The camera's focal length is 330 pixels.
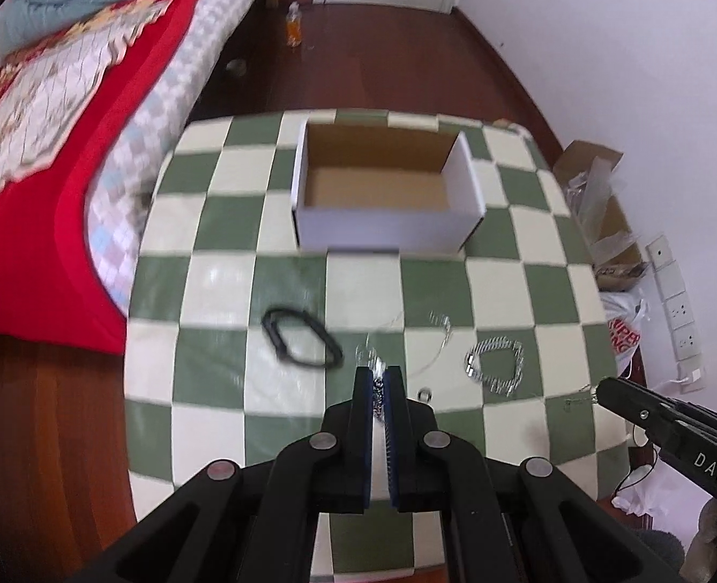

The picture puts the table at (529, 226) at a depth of 37.8 centimeters.
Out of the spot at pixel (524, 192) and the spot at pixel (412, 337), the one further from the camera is the spot at pixel (524, 192).
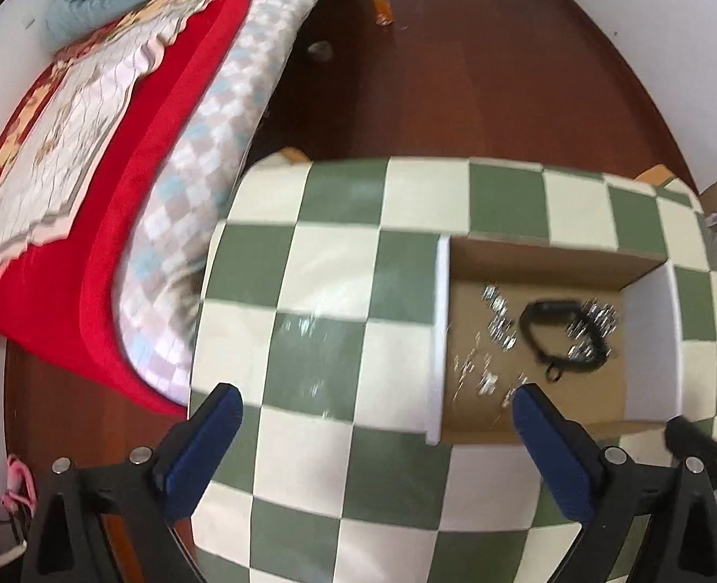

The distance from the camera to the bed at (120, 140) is 30.7 centimeters.
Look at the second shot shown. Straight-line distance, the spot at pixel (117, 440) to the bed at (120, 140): 84.6 centimeters.
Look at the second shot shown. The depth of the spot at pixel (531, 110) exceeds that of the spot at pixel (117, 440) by 11.4 centimeters.
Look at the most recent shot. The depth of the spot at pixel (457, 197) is 27.1 centimeters.
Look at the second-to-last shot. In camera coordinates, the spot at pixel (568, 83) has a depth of 87.1 centimeters.
